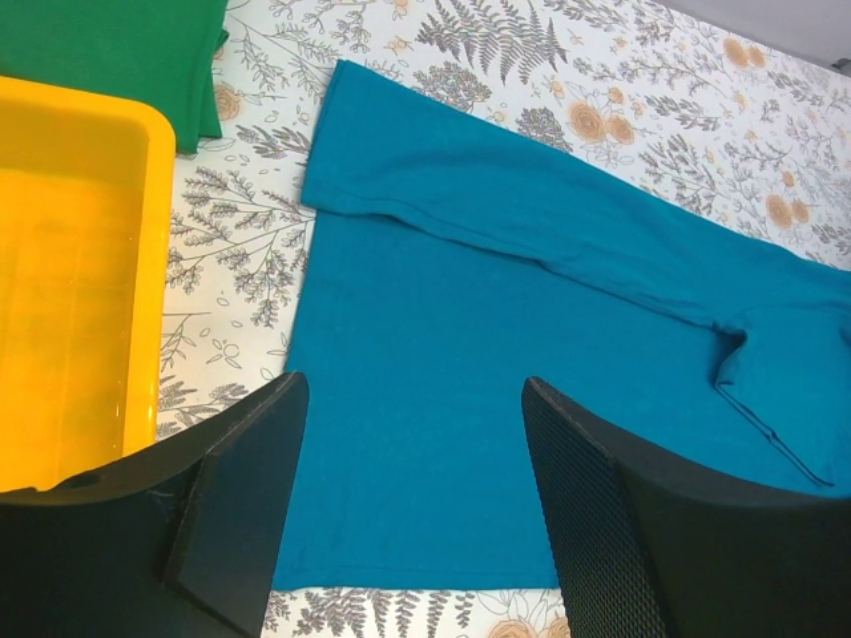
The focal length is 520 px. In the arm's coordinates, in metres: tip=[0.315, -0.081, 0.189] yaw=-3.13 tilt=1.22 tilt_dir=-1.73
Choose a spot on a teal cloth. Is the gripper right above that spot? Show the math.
Teal cloth: pixel (483, 262)
Going straight down, the gripper lands at: (289, 437)
Offset right in the picture ≈ 0.130 m
Offset up in the picture ≈ 0.131 m
Picture right, in the arm's axes = (cos(yaw), sin(yaw)) = (cos(-3.13), sin(-3.13)) = (-1.000, -0.012)
Picture up, in the arm's axes = (-sin(yaw), cos(yaw)) = (0.012, -1.000)
Move = offset right × picture right + offset up × picture up = 0.130 × (-1.000, -0.012) + 0.131 × (0.012, -1.000) = (-0.128, -0.133) m
Target = tip + move = (0.315, -0.081) + (-0.128, -0.133) = (0.187, -0.214) m
Length of the move = √((-0.128)² + (-0.133)²) = 0.185 m
Lined up (within 0.02 m)? 0.185 ≥ 0.02, so no
